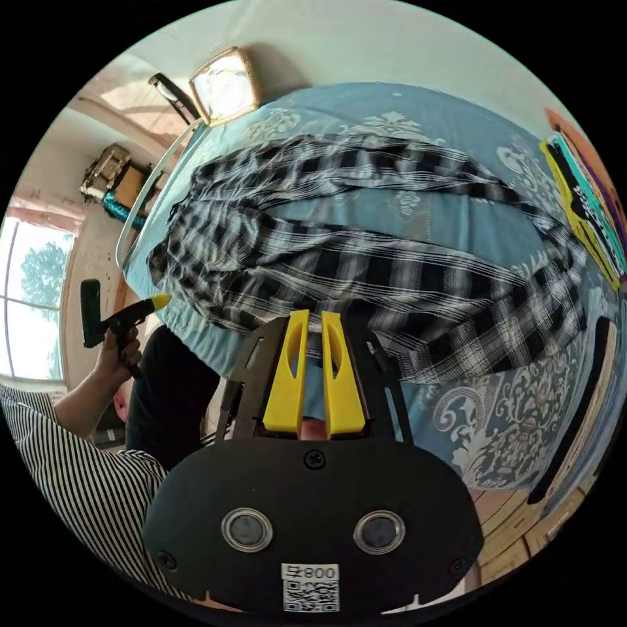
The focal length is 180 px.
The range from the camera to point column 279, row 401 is 67 millimeters.
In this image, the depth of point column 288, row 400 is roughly 68 millimeters.
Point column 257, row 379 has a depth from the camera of 74 millimeters.
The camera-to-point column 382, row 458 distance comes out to 43 millimeters.
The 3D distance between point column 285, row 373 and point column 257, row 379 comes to 12 millimeters.
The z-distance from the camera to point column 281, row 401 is 67 millimeters.
